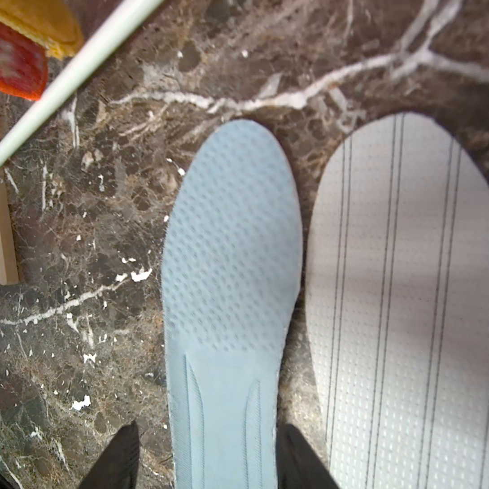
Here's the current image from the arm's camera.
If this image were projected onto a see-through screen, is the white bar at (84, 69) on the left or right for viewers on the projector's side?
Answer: left
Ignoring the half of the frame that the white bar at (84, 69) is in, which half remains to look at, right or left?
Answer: right
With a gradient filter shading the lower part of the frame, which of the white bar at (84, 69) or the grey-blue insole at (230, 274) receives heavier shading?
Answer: the grey-blue insole
